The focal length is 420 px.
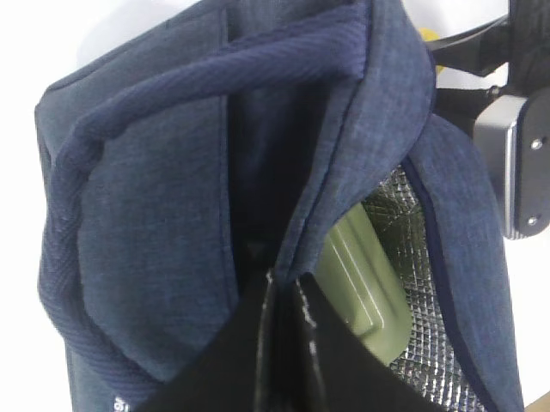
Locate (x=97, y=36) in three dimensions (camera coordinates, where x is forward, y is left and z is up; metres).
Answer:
(0.217, 0.090, 0.079)

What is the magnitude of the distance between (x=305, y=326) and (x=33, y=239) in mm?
154

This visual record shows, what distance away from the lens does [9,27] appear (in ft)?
0.605

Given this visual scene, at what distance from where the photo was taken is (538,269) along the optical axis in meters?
0.323

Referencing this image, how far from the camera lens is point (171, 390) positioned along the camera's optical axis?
0.071 m

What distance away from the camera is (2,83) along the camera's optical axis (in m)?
0.186

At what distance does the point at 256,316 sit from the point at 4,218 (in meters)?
0.147

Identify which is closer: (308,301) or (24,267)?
(308,301)

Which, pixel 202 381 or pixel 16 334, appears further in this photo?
pixel 16 334

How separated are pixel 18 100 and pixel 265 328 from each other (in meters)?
0.164

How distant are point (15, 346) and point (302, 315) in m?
0.165

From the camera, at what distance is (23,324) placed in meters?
0.195

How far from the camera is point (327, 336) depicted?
3.50 inches

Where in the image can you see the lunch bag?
(173, 215)

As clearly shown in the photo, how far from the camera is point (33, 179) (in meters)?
0.193

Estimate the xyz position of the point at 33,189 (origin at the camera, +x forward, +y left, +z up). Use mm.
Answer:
(193, 109, 1)

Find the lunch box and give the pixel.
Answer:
(365,284)

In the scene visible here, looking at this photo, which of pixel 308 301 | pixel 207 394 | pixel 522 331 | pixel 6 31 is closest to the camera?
pixel 207 394

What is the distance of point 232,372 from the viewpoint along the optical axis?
0.251 ft
